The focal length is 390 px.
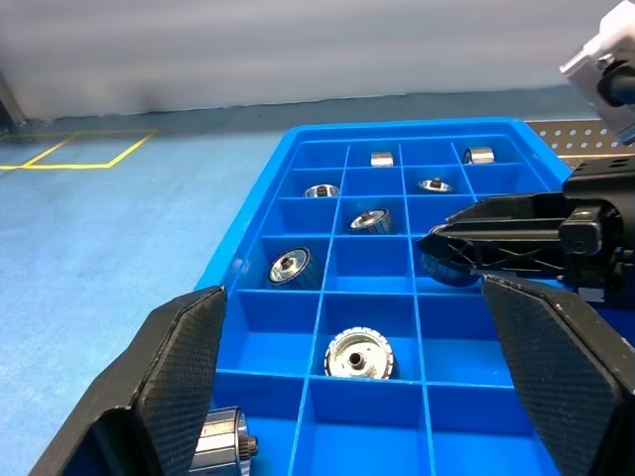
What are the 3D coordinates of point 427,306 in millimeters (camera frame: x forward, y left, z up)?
(204, -56, -34)

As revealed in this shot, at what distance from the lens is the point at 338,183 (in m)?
0.316

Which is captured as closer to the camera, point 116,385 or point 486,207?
point 116,385

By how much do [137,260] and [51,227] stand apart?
0.163 metres

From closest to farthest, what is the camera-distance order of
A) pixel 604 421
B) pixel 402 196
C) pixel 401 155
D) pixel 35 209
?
pixel 604 421 → pixel 402 196 → pixel 401 155 → pixel 35 209

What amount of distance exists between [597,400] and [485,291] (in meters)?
0.046

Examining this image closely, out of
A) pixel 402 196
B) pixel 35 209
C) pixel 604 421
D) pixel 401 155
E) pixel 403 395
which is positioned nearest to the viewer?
pixel 604 421

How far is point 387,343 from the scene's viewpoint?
0.194 meters

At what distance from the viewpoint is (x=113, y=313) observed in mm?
318

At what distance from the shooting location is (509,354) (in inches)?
3.71

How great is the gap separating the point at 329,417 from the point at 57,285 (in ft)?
1.001

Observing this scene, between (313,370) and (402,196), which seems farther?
(402,196)

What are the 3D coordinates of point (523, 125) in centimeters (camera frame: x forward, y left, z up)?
(32.8, -17.1, 9.8)

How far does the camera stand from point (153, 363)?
6.6 centimetres

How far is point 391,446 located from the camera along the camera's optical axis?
0.174m

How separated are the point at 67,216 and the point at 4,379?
0.842 ft

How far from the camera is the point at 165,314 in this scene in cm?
7.9

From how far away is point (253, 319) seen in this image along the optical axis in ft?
0.748

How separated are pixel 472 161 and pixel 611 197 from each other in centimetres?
18.8

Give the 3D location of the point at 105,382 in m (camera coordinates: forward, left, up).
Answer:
(0.063, 0.035, -0.023)

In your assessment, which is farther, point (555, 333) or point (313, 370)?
point (313, 370)

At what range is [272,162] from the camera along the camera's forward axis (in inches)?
12.26

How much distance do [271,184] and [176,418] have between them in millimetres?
225
